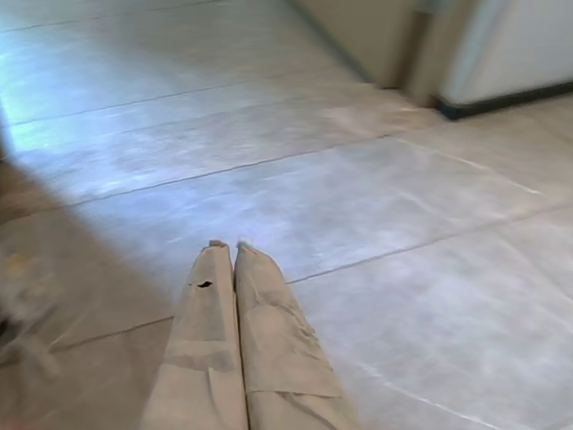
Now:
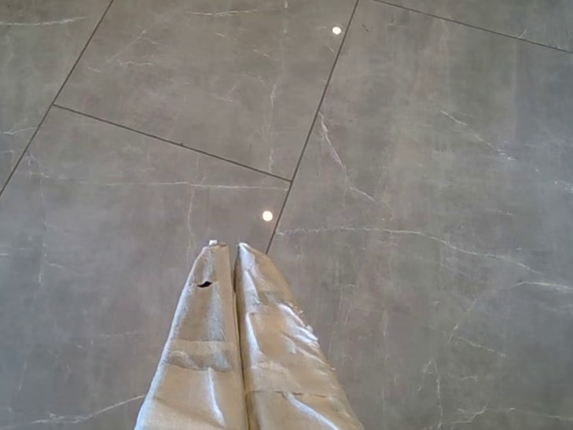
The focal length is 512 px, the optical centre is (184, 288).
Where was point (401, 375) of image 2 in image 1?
out of view
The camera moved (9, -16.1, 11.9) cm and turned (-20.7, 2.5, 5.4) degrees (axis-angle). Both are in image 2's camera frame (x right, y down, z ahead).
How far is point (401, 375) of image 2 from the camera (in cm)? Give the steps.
In image 1: out of view, so can't triangulate
Depth: about 69.7 cm
